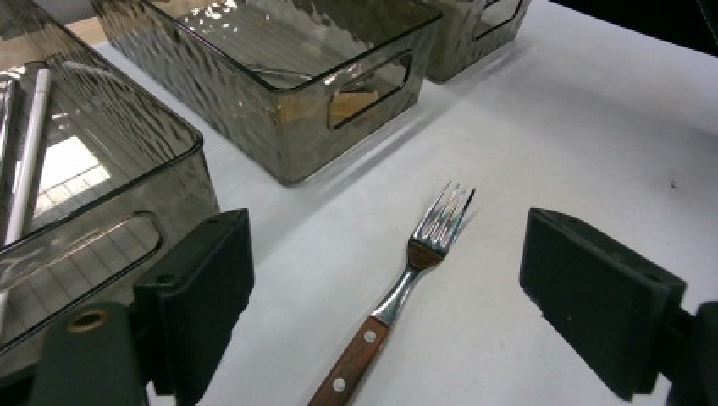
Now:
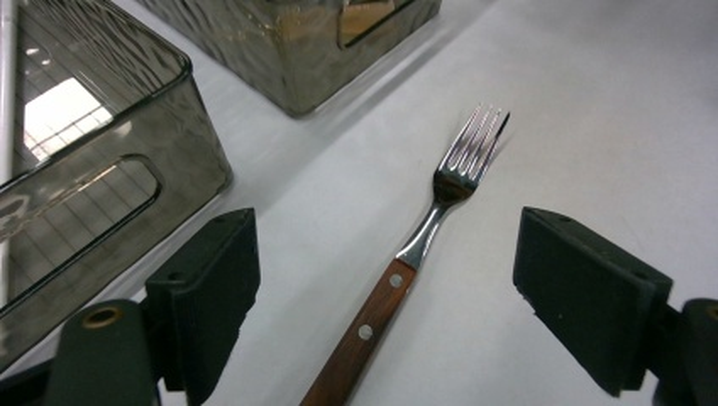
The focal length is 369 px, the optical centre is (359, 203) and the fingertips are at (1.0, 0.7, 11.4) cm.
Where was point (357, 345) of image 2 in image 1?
[331, 397]
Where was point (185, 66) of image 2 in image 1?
[197, 141]
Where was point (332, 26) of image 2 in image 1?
[324, 111]
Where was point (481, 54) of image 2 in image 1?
[453, 138]
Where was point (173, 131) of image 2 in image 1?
[177, 194]
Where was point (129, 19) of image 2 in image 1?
[154, 101]
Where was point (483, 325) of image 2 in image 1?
[451, 383]
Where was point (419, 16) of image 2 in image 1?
[400, 104]
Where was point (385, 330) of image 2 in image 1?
[358, 383]
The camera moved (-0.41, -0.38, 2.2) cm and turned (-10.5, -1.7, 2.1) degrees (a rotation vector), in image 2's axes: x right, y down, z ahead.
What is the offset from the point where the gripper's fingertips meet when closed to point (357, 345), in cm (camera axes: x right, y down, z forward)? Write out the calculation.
In image 1: (331, 397)
Lens distortion: small
With the camera's turn undone = (331, 397) rotated by (10.5, 1.7, -2.1) degrees = (349, 318)
Disparity in y = 318 - 345 = -27 px
Pixels from centre = 318 - 203 = 115 px
Depth = (focal length × move down - pixels from centre × move ahead) / disparity = (369 × (-0.38) - 115 × 2.2) / (-27) = (-140.22 - 253) / (-27) = -393.22 / (-27) = 14.6 cm
Right of the camera = (x - centre x) × depth / focal length = (357 - 359) × 14.6 / 369 = -0.1 cm
Down from the camera = (y - centre y) × depth / focal length = (345 - 203) × 14.6 / 369 = 5.6 cm
From the fingertips = (right, down, depth) - fingertips = (-0.1, 5.6, 14.6) - (1.0, 0.7, 11.4) = (-1.1, 4.9, 3.2) cm
Between the fingers? no
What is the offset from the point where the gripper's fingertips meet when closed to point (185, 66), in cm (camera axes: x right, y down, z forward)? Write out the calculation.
In image 1: (197, 141)
Lens distortion: small, but the shift is too small to rely on once the turn is undone
Depth by eye ≈ 13.3 cm
Right of the camera = (x - centre x) × depth / focal length = (185 - 359) × 13.3 / 369 = -6.3 cm
Down from the camera = (y - centre y) × depth / focal length = (66 - 203) × 13.3 / 369 = -4.9 cm
From the fingertips = (right, down, depth) - fingertips = (-6.3, -4.9, 13.3) - (1.0, 0.7, 11.4) = (-7.3, -5.6, 1.9) cm
Between the fingers? no
